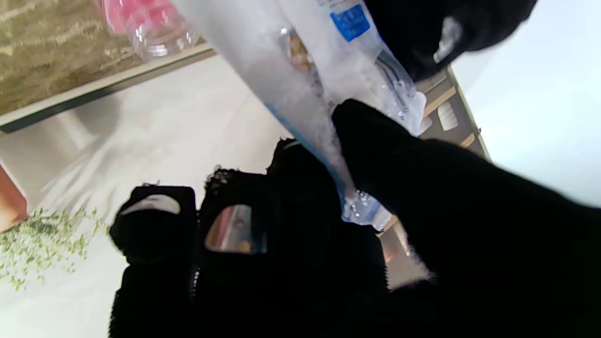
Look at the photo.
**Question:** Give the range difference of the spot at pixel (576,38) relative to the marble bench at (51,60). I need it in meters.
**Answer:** 0.345 m behind.

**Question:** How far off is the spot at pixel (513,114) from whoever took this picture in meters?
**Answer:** 0.865 m, roughly.

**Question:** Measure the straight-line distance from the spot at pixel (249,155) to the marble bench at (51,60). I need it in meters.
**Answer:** I get 0.389 m.

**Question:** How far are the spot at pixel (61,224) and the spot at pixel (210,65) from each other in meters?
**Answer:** I get 0.451 m.

